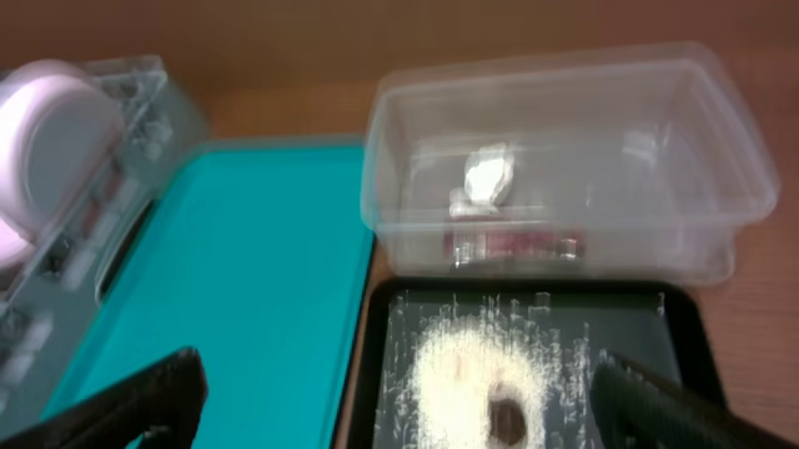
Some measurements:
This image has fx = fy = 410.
fingertips to the black tray seen at (639,316) along approach axis ... 22 centimetres
end effector lateral offset to the black tray seen at (639,316) ... 21 centimetres to the right
